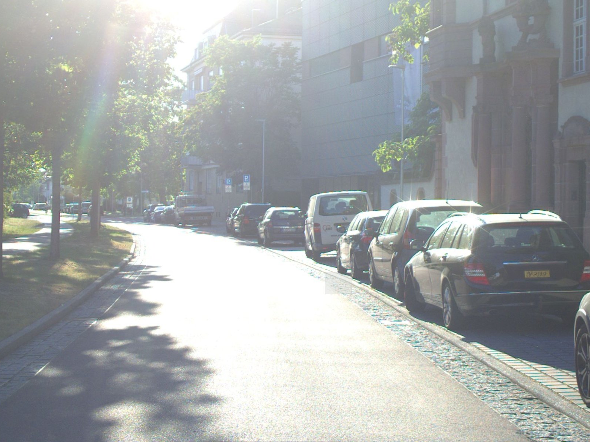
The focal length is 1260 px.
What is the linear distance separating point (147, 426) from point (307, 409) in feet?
4.29

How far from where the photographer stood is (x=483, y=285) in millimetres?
14983

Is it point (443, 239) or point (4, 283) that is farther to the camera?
point (4, 283)

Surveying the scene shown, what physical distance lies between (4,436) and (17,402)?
1.54m

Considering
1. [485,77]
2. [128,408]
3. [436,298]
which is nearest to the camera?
[128,408]

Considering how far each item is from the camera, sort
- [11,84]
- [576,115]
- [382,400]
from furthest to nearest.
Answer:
1. [576,115]
2. [11,84]
3. [382,400]

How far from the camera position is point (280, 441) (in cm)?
820

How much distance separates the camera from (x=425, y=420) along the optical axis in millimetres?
9124

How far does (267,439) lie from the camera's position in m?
8.11

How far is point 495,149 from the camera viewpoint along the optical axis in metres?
34.3

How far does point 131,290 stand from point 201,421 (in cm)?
1316

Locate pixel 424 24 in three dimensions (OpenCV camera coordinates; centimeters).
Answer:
(519, -786, 5081)

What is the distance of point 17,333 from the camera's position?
1393 cm

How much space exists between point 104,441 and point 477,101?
31111mm

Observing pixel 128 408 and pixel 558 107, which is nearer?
pixel 128 408

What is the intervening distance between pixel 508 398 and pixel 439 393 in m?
0.57

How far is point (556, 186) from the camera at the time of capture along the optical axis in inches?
1220

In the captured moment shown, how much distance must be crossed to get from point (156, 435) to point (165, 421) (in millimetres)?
438

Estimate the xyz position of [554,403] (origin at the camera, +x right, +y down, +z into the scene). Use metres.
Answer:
(2.10, 1.47, 10.26)

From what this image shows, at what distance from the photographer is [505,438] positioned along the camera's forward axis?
27.7ft

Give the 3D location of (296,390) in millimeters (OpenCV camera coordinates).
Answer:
(15, 1401, 10517)

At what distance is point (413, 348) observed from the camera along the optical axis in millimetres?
13878

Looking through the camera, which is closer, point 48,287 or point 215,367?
point 215,367
